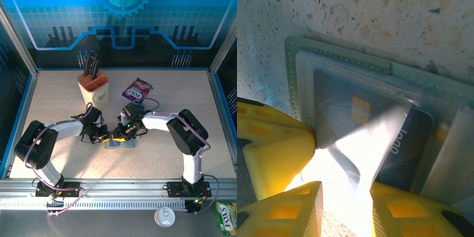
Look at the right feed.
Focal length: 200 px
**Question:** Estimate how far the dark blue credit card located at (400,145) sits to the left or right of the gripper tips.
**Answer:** right by 0.020 m

